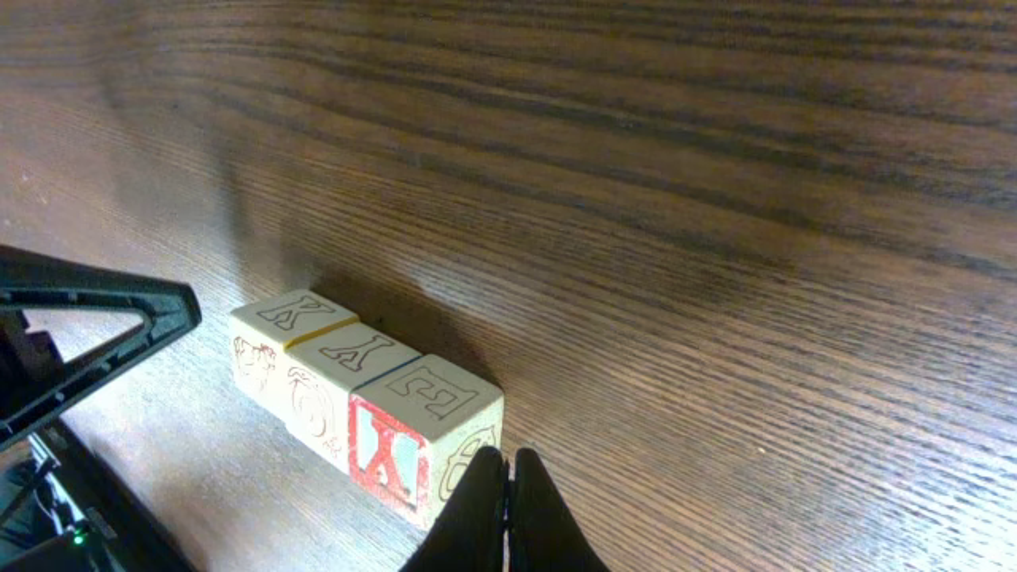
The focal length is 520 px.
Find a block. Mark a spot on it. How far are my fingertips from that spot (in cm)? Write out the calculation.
Where the fingertips would meet: at (502, 473), depth: about 9.5 cm
Block: at (425, 412), depth: about 13.4 cm
Ahead = object depth - fingertip depth = 13.4 - 9.5 = 3.9 cm
Right of the fingertips: about -2.0 cm
Down from the fingertips: about -0.1 cm
Straight-line distance = sqrt(ahead^2 + right^2 + down^2) = sqrt(3.9^2 + (-2.0)^2 + (-0.1)^2) = 4.4 cm
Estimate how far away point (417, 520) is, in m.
0.133
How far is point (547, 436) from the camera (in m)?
0.144
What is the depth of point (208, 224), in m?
0.232
